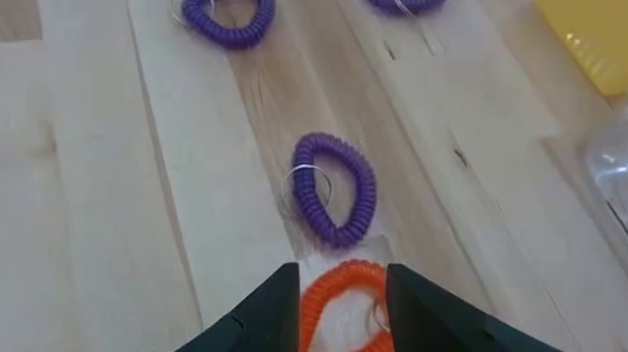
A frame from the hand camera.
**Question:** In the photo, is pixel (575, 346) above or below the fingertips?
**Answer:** below

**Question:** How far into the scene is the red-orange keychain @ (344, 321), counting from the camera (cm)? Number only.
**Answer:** 16.4

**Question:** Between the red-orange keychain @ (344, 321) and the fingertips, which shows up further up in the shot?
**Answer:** the fingertips

